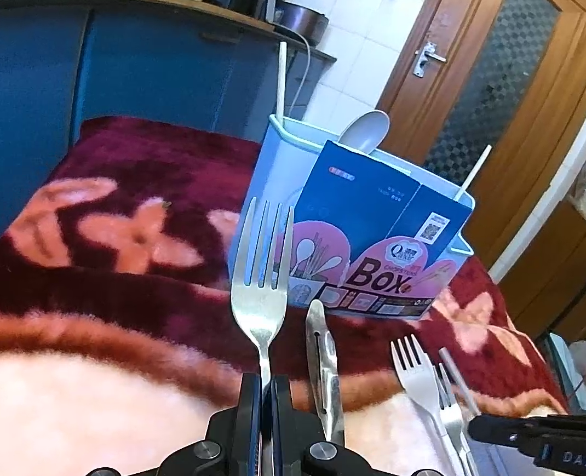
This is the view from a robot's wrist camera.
Query: what depth is the wooden door at (511, 57) at
In mm, please. Don't use digits.
Result: One thousand ninety-one millimetres.
Query: Guess how far the blue utensil box at (363, 238) is from the lens. In mm, please. Don't use digits.
Result: Two hundred twelve millimetres.
Query: Between pixel (346, 321) and the steel fork at (262, 271), how far is it? In mm, please. Don't use digits.
Result: One hundred twenty-four millimetres.
Query: distance camera pixel (349, 18)
In mm, please. Don't use digits.
Result: One thousand two hundred ninety-nine millimetres.
Query: depth of the steel fork at (262, 271)
In mm, please. Don't use digits.
Result: One hundred forty-five millimetres.
